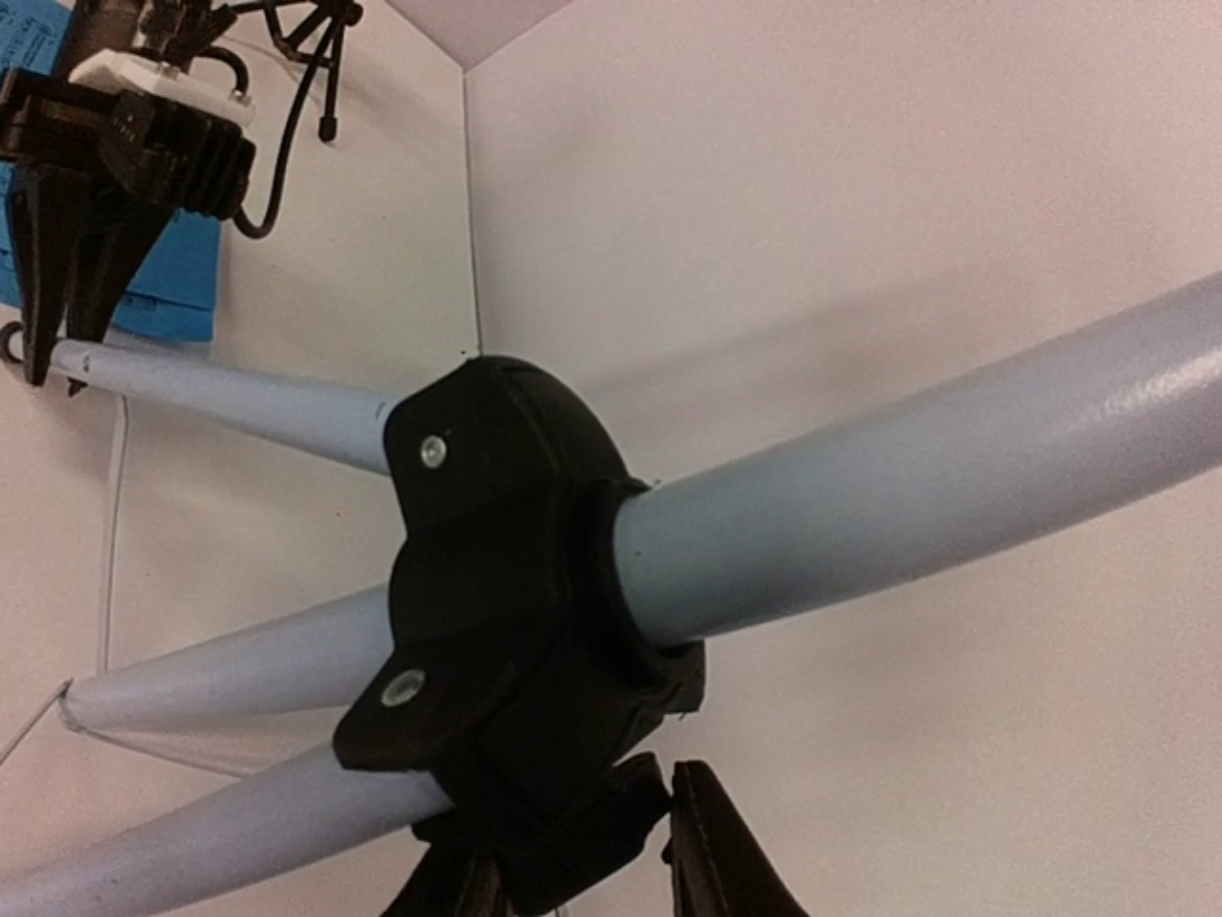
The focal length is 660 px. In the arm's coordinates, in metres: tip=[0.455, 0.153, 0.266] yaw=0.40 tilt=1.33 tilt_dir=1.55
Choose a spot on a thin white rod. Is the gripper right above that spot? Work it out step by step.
Thin white rod: at (1096, 419)
Spot straight below the gripper: (78, 770)
Gap right in the picture ≈ -0.036 m, after correcting for the viewing angle (in raw pixels, the point is right of the landing spot)
Gap up in the picture ≈ 0.017 m
Picture right, in the arm's axes = (cos(yaw), sin(yaw)) = (cos(0.40), sin(0.40)) = (0.921, 0.389)
Picture up, in the arm's axes = (-sin(yaw), cos(yaw)) = (-0.389, 0.921)
Move = gap right * picture right + gap up * picture up = -0.036 * (0.921, 0.389) + 0.017 * (-0.389, 0.921) = (-0.040, 0.002) m
Goal = tip + move = (0.455, 0.153) + (-0.040, 0.002) = (0.415, 0.155) m
Length of the move = sqrt((-0.040)^2 + 0.002^2) = 0.040 m
Lined up (within 0.02 m)? 0.040 >= 0.02, so no
